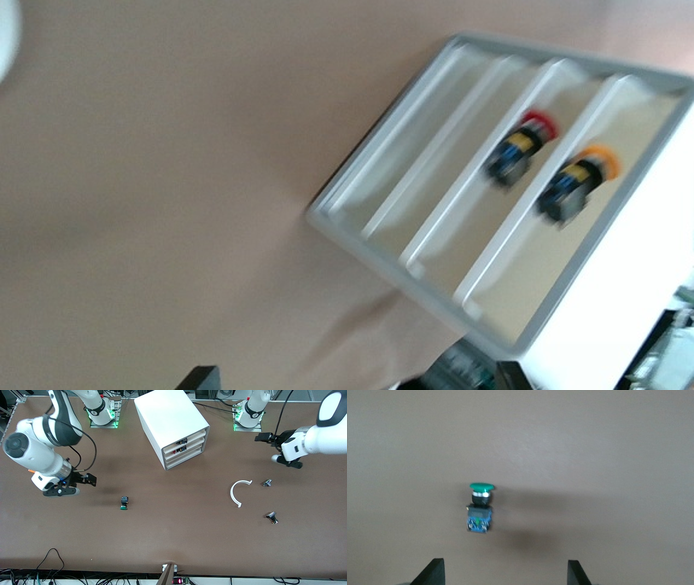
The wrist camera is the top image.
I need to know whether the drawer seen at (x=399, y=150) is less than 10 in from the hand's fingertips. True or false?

False

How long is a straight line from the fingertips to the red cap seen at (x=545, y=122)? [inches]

13.7 in

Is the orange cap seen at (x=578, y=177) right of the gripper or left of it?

Right

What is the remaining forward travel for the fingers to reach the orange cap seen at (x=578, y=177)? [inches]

9.4 in

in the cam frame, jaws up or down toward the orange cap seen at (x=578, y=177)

Up

